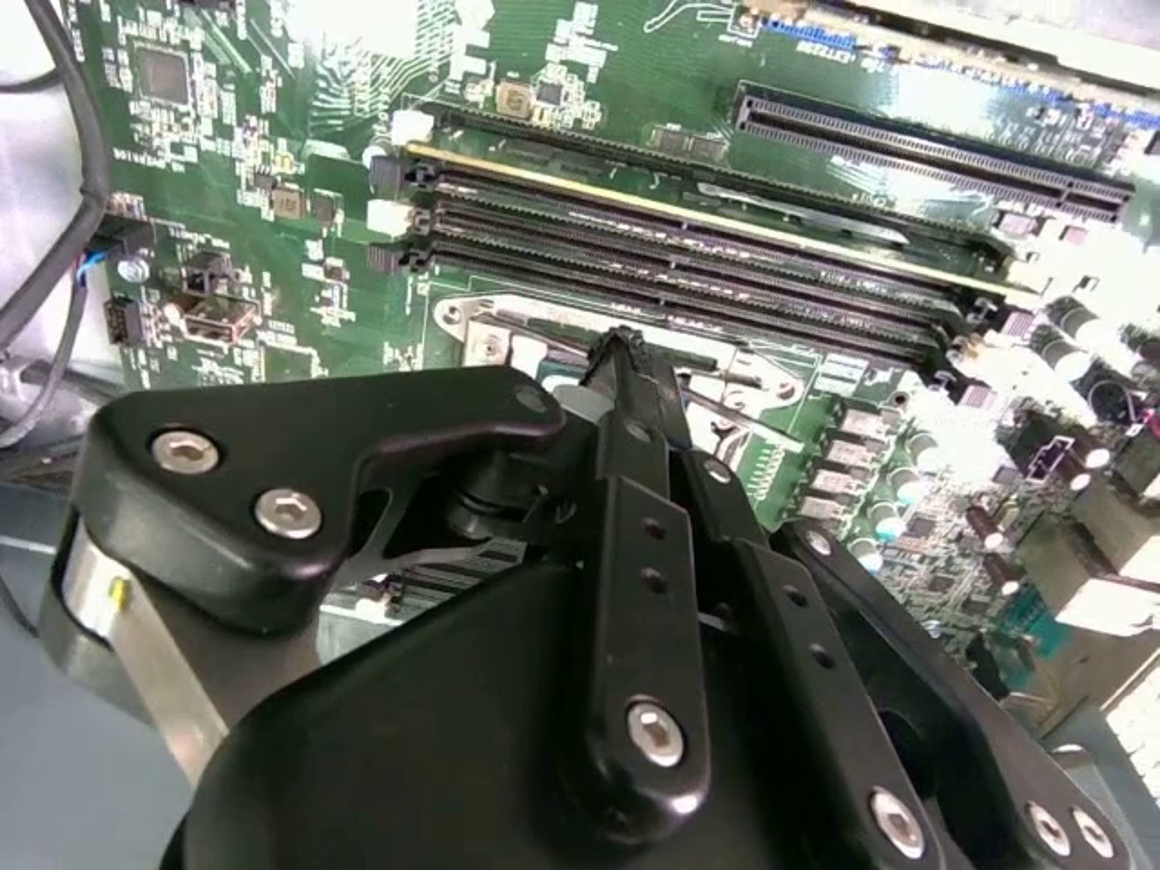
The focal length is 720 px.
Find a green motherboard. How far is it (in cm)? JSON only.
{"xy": [401, 185], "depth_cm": 16.0}
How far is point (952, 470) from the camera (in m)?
0.212
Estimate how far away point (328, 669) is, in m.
0.067
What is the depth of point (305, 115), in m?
0.171
